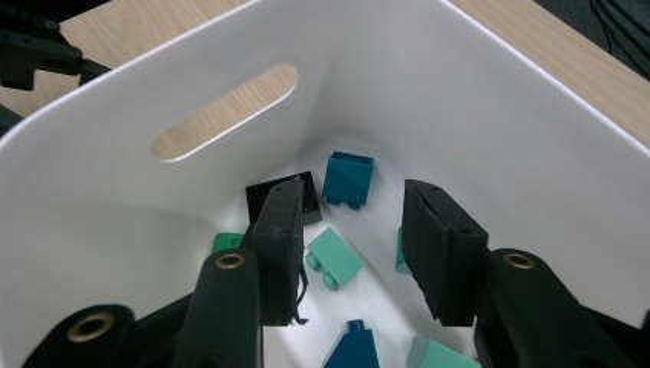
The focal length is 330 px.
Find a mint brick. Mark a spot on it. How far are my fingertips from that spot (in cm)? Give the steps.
Where the fingertips would meet: pixel (350, 203), depth ≈ 11.2 cm
Mint brick: pixel (334, 258), depth ≈ 21.2 cm
Ahead = object depth - fingertip depth = 21.2 - 11.2 = 10.0 cm
Right of the fingertips ≈ -0.2 cm
Down from the fingertips ≈ 4.1 cm
Straight-line distance = √(ahead² + right² + down²) = √(10.0² + (-0.2)² + 4.1²) = 10.8 cm
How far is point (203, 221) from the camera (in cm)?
22.8
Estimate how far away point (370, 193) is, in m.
0.249
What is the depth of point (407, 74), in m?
0.168
